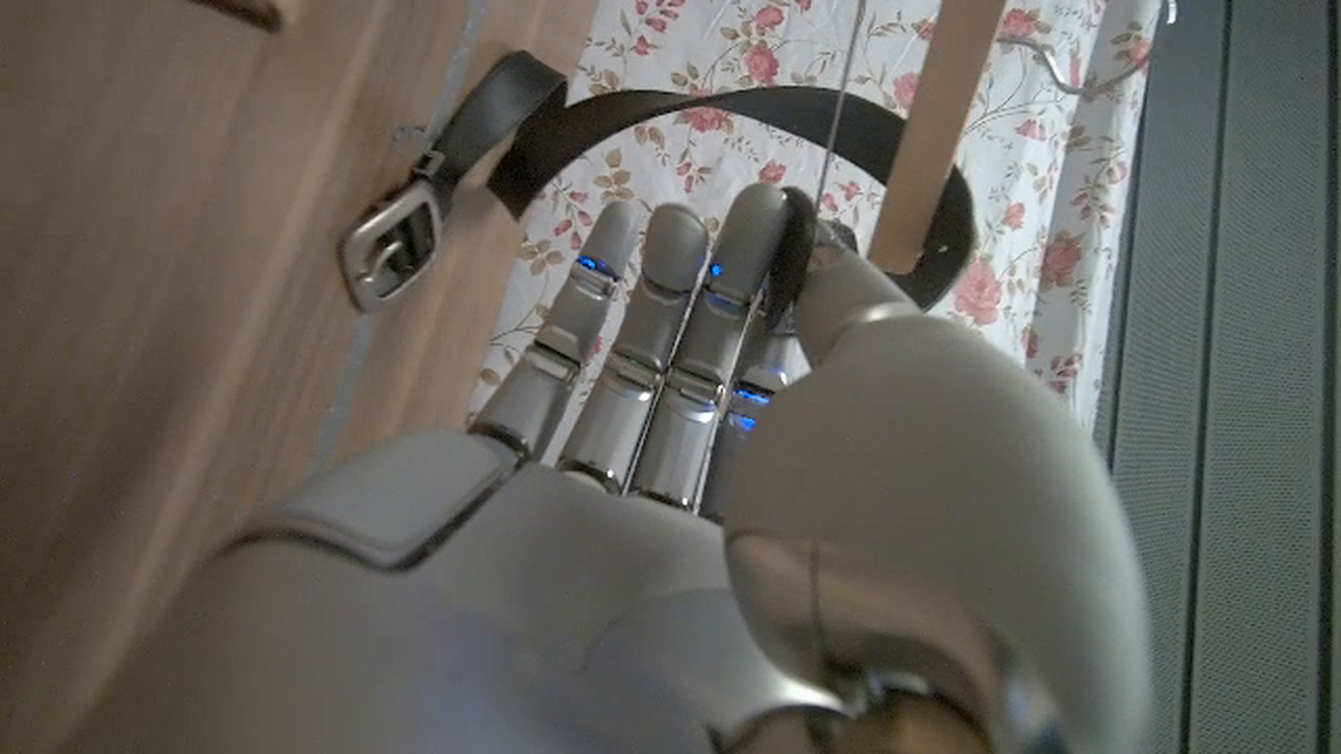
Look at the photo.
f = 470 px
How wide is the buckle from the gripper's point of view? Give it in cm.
approx. 4.4 centimeters
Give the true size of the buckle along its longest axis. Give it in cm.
approx. 6.8 centimeters
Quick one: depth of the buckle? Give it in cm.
approx. 25.3 centimeters
